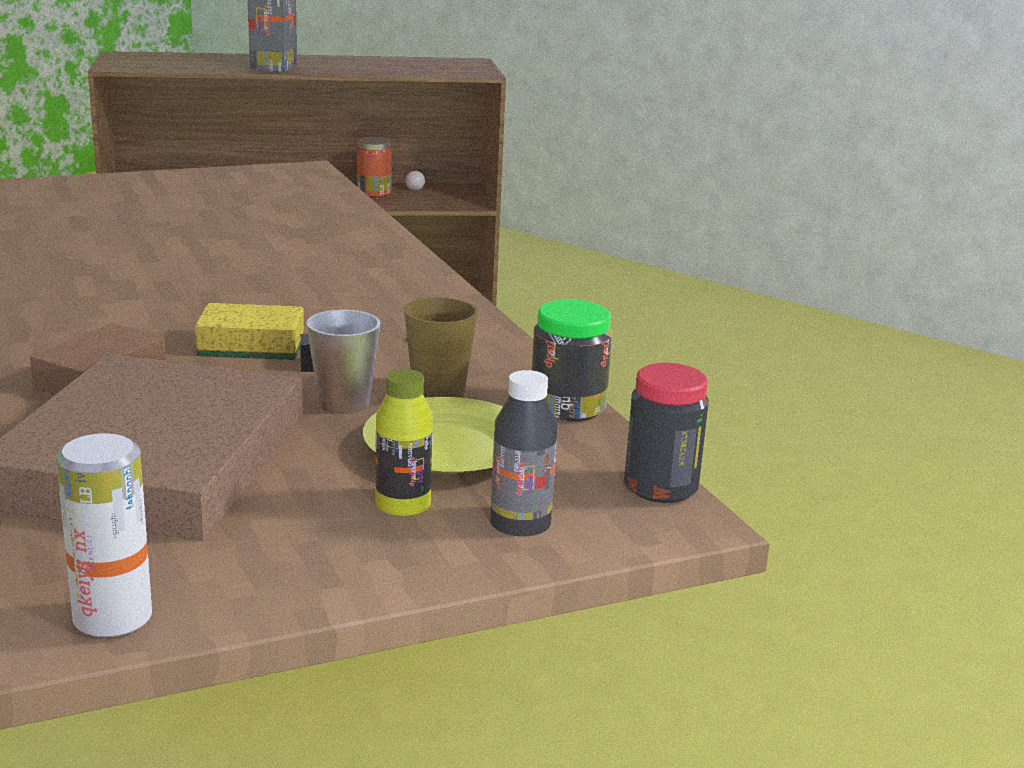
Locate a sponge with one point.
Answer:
(249, 331)

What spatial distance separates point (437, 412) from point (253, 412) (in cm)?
17.9

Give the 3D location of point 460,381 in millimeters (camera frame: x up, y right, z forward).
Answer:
(2, -50, 1281)

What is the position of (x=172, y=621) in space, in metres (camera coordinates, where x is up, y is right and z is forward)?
(-0.166, -0.238, 0.928)

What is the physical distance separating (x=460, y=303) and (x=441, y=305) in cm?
2.0

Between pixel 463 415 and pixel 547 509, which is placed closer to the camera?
pixel 547 509

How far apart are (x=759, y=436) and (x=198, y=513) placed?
230.6 centimetres

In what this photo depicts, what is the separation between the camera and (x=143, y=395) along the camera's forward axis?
117.0cm

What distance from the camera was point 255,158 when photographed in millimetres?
2903

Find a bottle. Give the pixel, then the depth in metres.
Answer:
[404, 446], 1.055 metres

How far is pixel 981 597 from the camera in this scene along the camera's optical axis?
2.550m

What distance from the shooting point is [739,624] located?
242.6 cm

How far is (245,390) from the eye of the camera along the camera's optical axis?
118.9 cm

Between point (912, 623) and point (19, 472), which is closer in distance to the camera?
point (19, 472)

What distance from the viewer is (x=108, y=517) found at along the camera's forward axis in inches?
34.06

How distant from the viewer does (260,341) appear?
1359 millimetres

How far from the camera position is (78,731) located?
2.067m

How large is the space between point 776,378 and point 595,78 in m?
1.291

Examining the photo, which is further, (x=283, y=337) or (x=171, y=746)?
(x=171, y=746)
